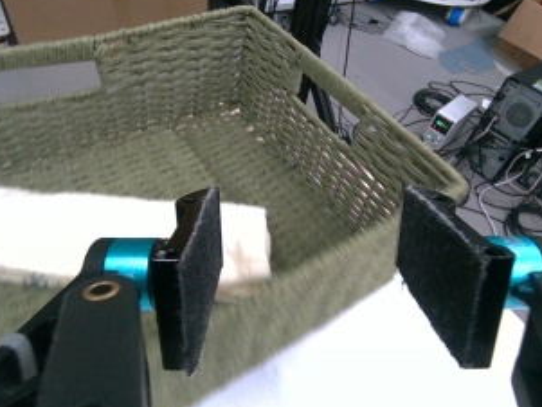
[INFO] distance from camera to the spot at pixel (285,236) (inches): 13
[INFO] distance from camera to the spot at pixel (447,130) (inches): 56
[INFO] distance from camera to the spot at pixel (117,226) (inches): 11
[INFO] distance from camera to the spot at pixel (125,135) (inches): 15
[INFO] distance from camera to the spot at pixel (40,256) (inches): 10
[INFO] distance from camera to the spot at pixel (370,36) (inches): 84
